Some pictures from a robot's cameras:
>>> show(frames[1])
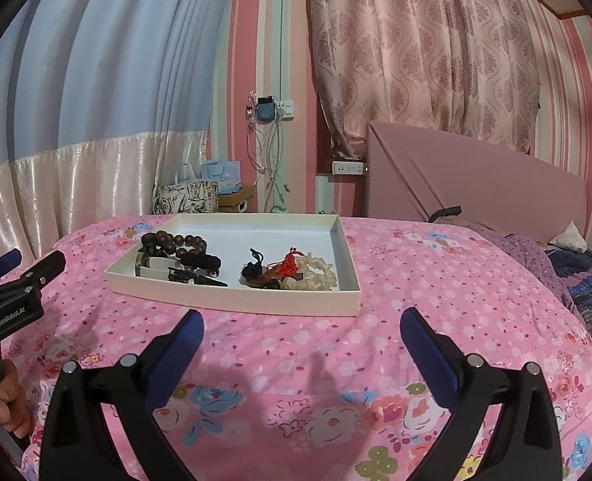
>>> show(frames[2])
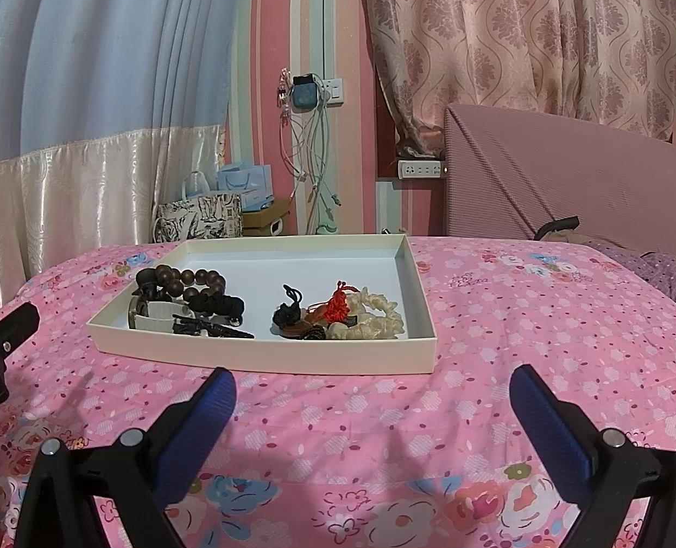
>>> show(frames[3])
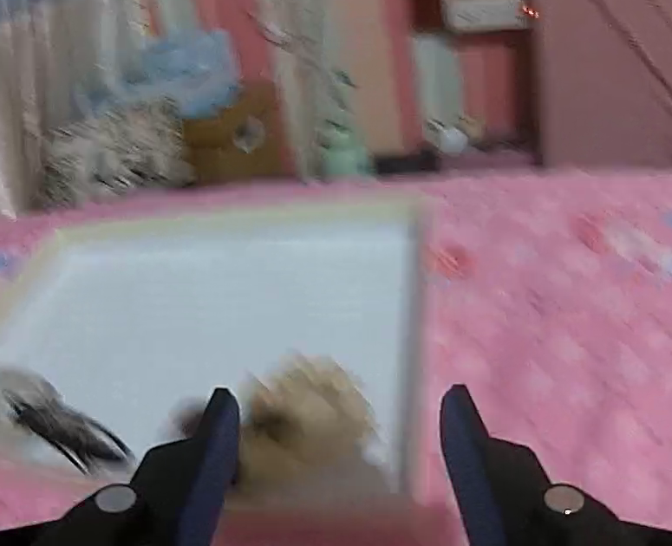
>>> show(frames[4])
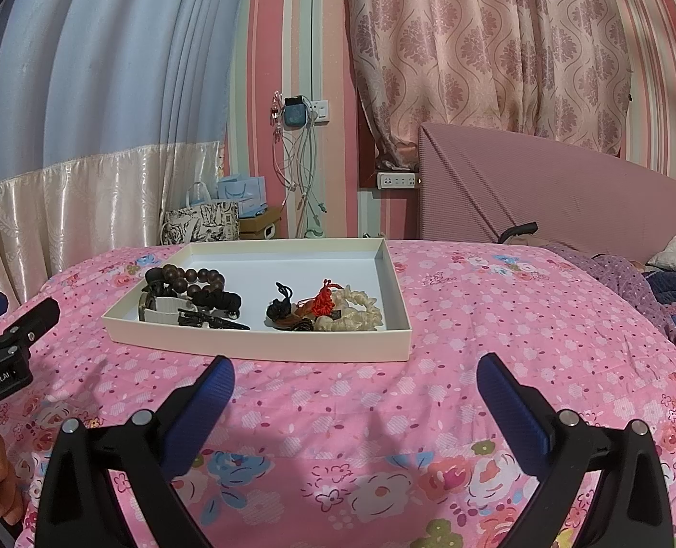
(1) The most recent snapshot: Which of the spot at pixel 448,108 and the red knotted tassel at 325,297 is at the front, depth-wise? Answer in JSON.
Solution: {"estimate": "red knotted tassel at 325,297"}
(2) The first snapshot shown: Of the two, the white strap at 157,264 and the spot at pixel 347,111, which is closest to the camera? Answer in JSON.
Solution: {"estimate": "white strap at 157,264"}
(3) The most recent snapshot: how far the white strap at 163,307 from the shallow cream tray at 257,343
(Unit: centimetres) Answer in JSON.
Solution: {"estimate_cm": 13.5}
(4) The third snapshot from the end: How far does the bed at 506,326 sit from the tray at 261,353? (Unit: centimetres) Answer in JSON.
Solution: {"estimate_cm": 21.7}
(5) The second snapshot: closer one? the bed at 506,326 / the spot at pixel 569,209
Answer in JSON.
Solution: {"estimate": "bed at 506,326"}
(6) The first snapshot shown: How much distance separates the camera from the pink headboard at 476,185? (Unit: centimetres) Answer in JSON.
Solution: {"estimate_cm": 93.9}
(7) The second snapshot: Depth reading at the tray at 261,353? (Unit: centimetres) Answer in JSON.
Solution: {"estimate_cm": 24.7}
